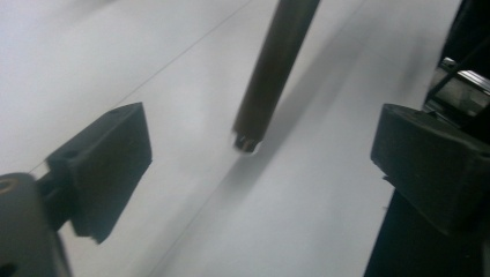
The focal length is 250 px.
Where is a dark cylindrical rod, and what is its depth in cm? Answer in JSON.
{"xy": [295, 12], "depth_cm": 11.5}
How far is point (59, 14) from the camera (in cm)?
19.9
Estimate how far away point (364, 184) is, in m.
0.191
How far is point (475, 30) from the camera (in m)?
0.962
